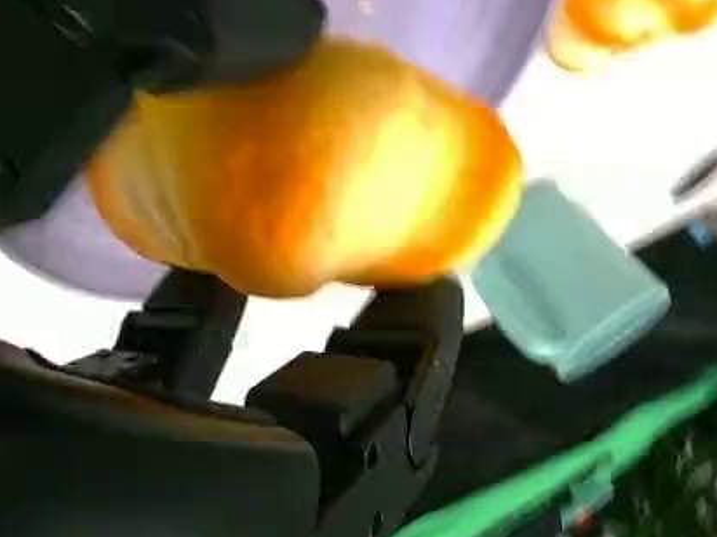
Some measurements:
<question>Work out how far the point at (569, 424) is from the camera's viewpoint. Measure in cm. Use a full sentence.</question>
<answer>The point at (569, 424) is at a depth of 81.4 centimeters.</answer>
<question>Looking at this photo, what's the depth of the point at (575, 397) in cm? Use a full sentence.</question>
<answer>By my estimate, the point at (575, 397) is 83.0 centimeters from the camera.</answer>
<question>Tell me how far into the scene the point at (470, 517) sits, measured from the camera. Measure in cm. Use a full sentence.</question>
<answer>The point at (470, 517) is at a depth of 80.2 centimeters.</answer>
